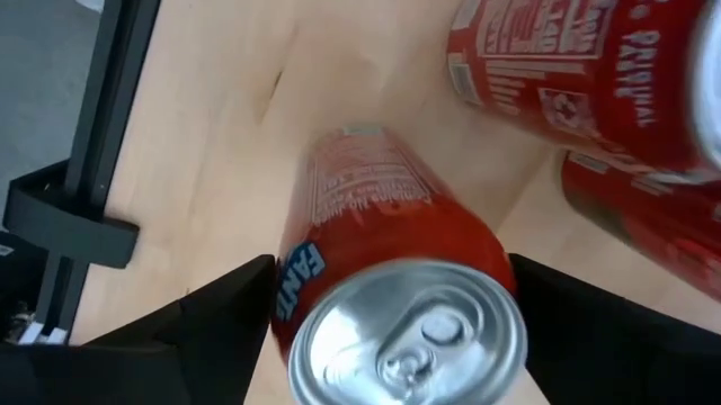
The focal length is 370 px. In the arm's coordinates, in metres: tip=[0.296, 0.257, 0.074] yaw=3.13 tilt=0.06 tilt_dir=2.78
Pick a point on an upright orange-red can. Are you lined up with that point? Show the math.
Upright orange-red can: at (383, 294)
Where the gripper would land: (392, 266)
Offset right in the image ≈ -0.007 m
Offset up in the image ≈ 0.015 m (measured in the arm's xy plane; from this camera angle, the point appears below the landing spot)
Image right, in the arm's axes = (cos(yaw), sin(yaw)) = (cos(3.13), sin(3.13)) = (-1.000, 0.012)
Image up, in the arm's axes = (-sin(yaw), cos(yaw)) = (-0.012, -1.000)
Move = offset right × image right + offset up × image up = -0.007 × (-1.000, 0.012) + 0.015 × (-0.012, -1.000) = (0.007, -0.015) m
Goal = tip + move = (0.296, 0.257) + (0.007, -0.015) = (0.303, 0.242) m
Length of the move = √(0.007² + (-0.015)²) = 0.017 m
Lined up (within 0.02 m)? 0.017 < 0.02, so yes
